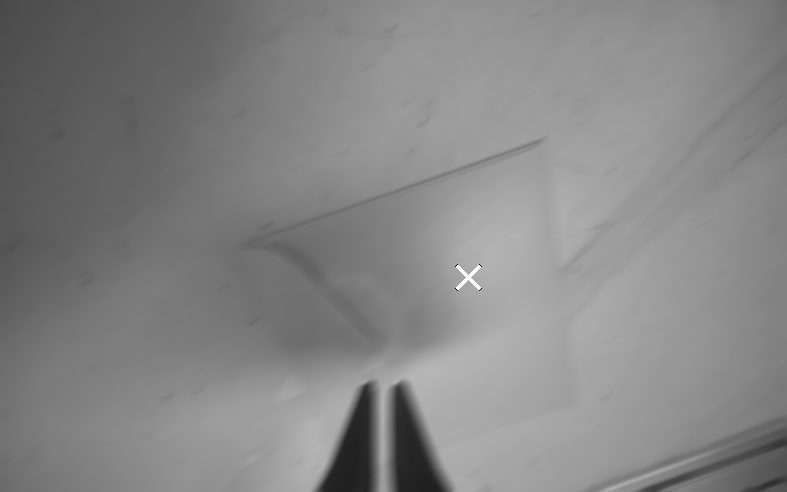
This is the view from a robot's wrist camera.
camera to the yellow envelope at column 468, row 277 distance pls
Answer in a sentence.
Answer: It's 10.3 cm away.
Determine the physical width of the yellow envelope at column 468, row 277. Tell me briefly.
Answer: Approximately 11.0 cm.
